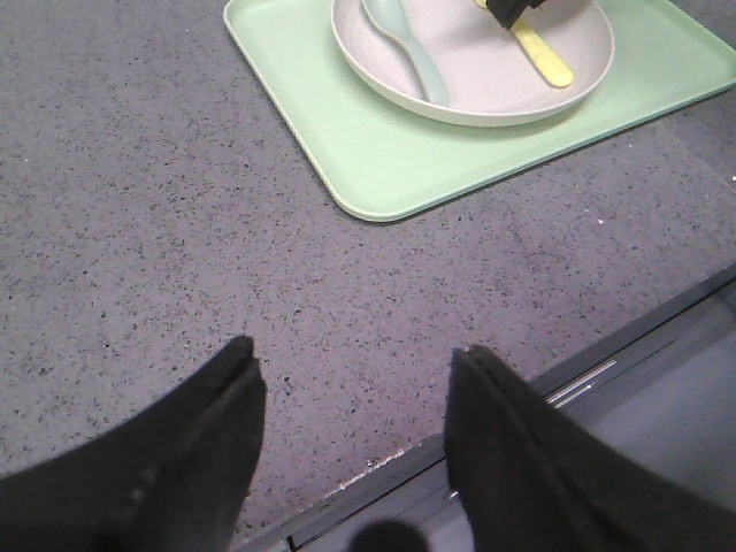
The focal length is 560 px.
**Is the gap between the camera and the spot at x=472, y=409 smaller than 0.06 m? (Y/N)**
N

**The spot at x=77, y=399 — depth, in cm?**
29.6 cm

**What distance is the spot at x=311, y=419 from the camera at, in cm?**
29.7 cm

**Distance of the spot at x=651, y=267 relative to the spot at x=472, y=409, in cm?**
30.5 cm

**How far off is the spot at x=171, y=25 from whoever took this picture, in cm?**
47.8 cm

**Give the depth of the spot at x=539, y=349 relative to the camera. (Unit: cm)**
32.7 cm

